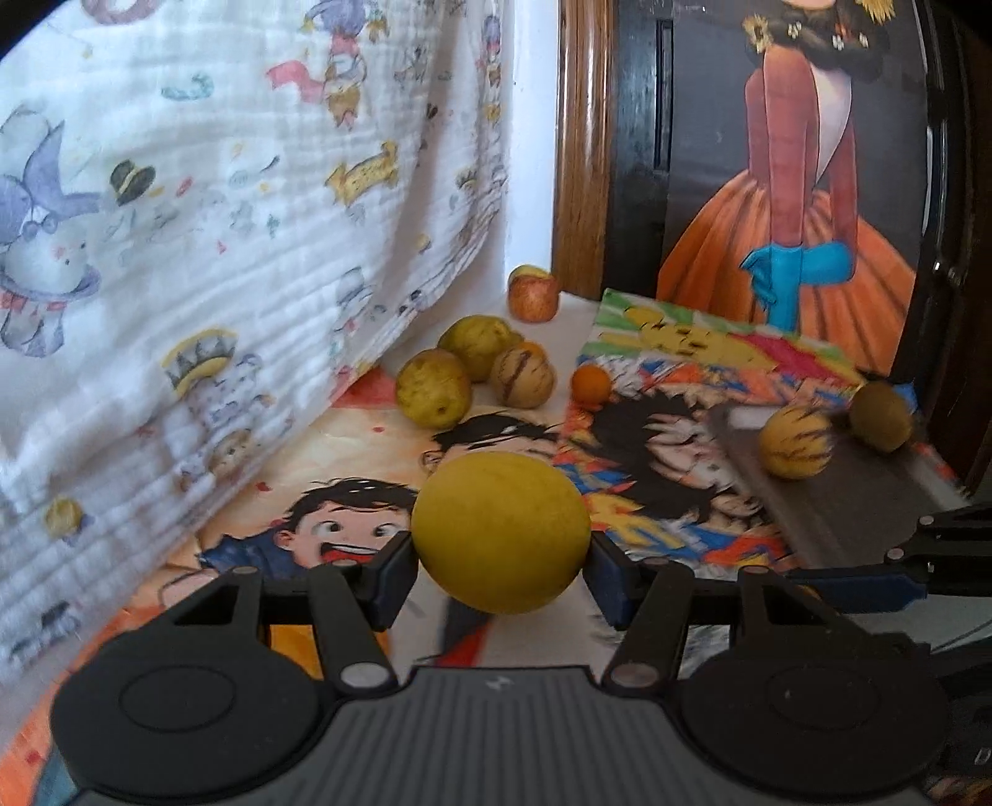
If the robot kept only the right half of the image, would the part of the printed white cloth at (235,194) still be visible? no
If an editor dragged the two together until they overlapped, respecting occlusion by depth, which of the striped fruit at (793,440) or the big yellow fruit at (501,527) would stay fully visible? the big yellow fruit
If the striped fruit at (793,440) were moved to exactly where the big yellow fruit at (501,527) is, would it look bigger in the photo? yes
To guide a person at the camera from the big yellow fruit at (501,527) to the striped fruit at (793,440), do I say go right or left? right
